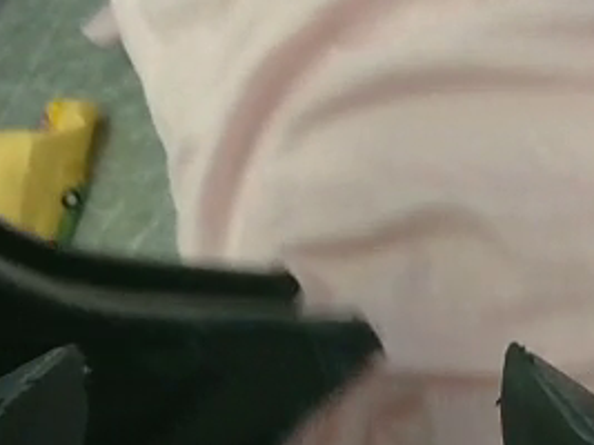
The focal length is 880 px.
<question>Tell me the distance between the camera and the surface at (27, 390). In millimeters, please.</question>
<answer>Looks like 122 mm.</answer>
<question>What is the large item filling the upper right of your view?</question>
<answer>It is a piece of soft, wrinkled, pale pink fabric.</answer>
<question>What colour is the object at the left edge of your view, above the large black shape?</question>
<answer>It is mostly yellow.</answer>
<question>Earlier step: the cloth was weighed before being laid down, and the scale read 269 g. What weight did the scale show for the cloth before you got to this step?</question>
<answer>269 g</answer>
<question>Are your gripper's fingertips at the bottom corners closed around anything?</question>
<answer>No, the fingertips are apart and nothing is visibly gripped between them.</answer>
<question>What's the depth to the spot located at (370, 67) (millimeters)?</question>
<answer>About 313 mm.</answer>
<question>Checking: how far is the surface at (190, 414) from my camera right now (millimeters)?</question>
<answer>I'd estimate 201 mm.</answer>
